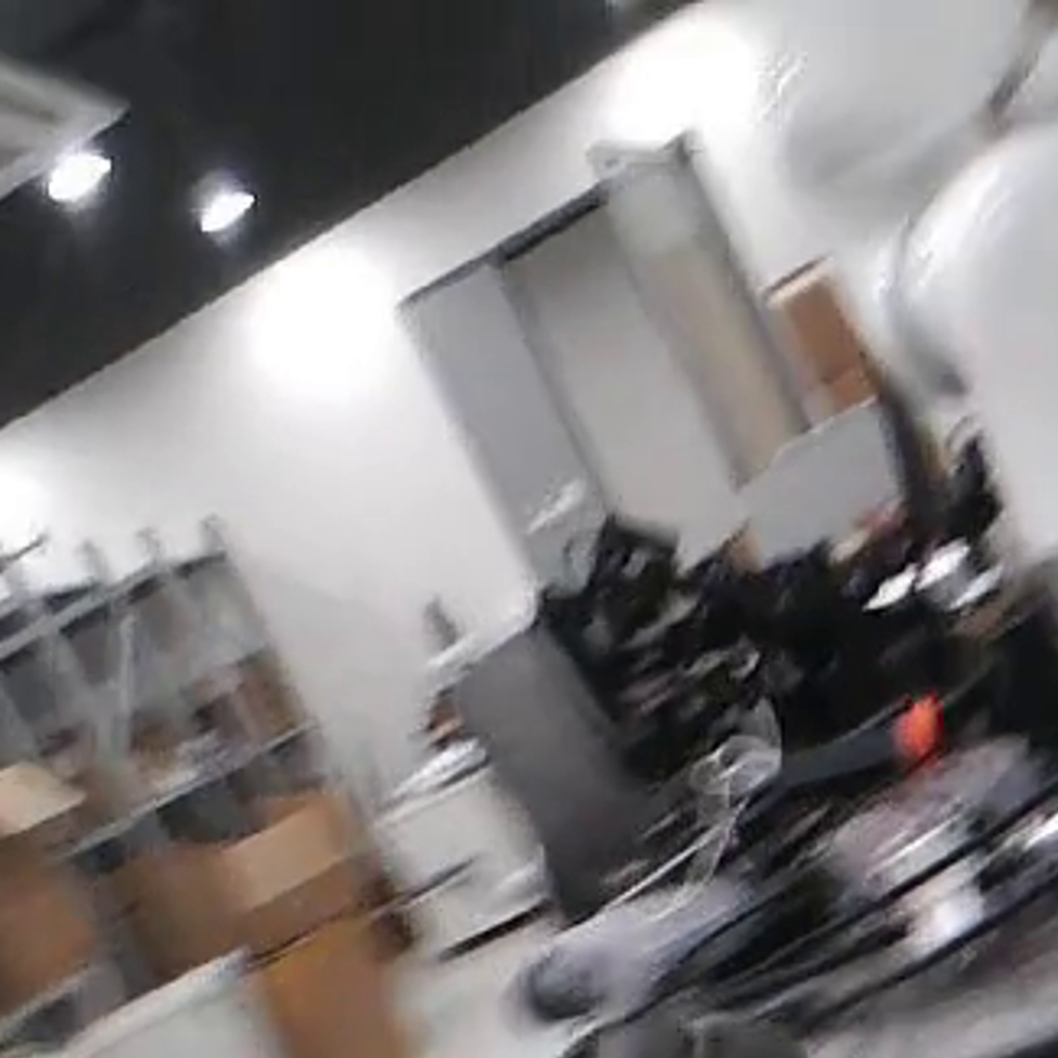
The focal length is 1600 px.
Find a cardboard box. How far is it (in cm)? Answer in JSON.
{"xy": [327, 991], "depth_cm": 335.6}
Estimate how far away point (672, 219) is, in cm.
411.4
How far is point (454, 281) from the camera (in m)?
4.331
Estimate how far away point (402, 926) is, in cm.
388.8
